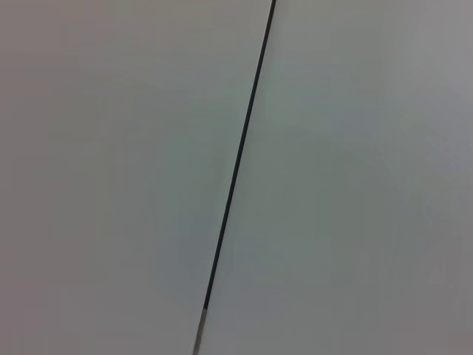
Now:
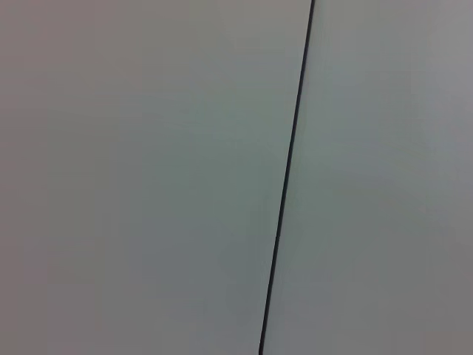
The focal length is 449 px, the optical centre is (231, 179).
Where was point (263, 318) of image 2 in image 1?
[210, 269]
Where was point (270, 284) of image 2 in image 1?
[219, 236]
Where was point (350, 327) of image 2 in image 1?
[298, 282]
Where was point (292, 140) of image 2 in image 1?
[253, 89]
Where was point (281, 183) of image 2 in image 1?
[238, 133]
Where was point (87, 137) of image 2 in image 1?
[33, 70]
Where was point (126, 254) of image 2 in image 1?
[68, 196]
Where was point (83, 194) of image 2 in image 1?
[26, 130]
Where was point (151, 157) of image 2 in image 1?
[102, 96]
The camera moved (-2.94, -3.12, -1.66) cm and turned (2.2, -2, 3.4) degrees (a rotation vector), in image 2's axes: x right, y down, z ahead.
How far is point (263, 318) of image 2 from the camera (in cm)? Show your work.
Match in image 1: (210, 269)
Lens distortion: small
With the camera's turn undone = (210, 269) rotated by (-2.2, 2, -3.4) degrees = (231, 288)
Parallax in x = 231 - 263 = -32 px
Pixels from centre = 231 - 231 = 0 px
Depth = (focal length * move right - pixels from centre * move ahead) / parallax = (449 * (-2.94) - 0 * (-1.66)) / (-32) = (-1320.06 - 0) / (-32) = -1320.06 / (-32) = 41.3 cm
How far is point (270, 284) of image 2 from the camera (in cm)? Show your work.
Match in image 1: (219, 236)
Lens distortion: small
With the camera's turn undone = (219, 236) rotated by (-2.2, 2, -3.4) degrees = (239, 254)
Parallax in x = 239 - 270 = -31 px
Pixels from centre = 239 - 231 = 8 px
Depth = (focal length * move right - pixels from centre * move ahead) / parallax = (449 * (-2.94) - 8 * (-1.66)) / (-31) = (-1320.06 - (-13.28)) / (-31) = -1306.78 / (-31) = 42.2 cm
